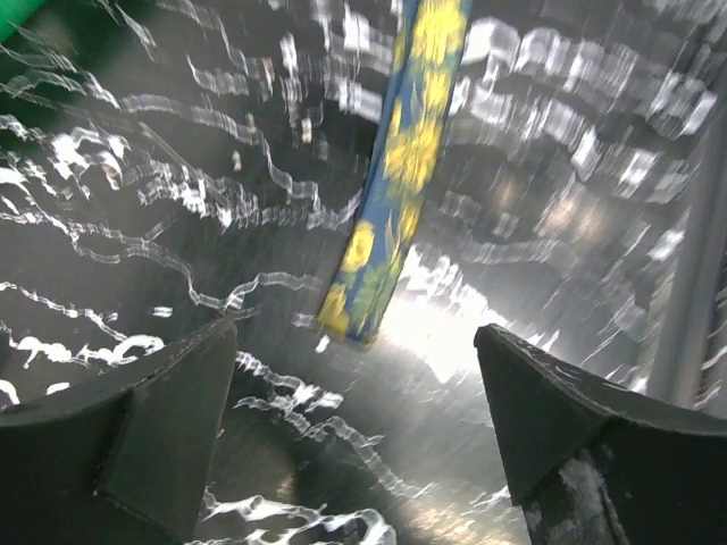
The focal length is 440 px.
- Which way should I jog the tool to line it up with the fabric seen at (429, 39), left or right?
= right
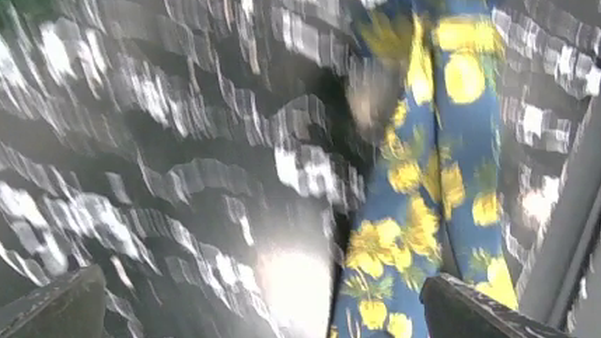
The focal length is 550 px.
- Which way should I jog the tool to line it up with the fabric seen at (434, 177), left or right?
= right
